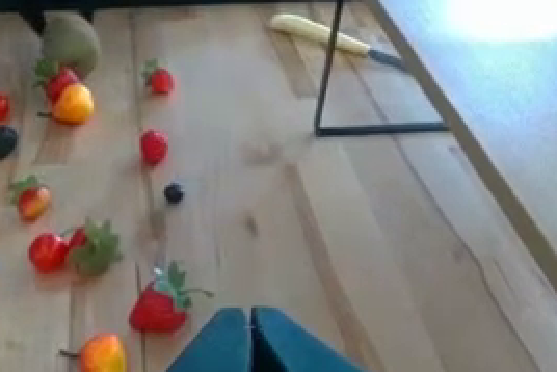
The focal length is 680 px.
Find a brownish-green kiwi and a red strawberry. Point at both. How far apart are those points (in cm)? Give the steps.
Brownish-green kiwi: pixel (69, 44), depth ≈ 60.9 cm
Red strawberry: pixel (156, 75), depth ≈ 60.6 cm
Difference in the image plane ≈ 8.4 cm
Depth difference = 60.9 - 60.6 = 0.3 cm
Distance = sqrt(difference in the image plane^2 + depth difference^2) = sqrt(8.4^2 + 0.3^2) = 8.4 cm
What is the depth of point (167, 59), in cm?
65.8
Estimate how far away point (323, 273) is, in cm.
44.9
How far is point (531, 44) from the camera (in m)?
0.386
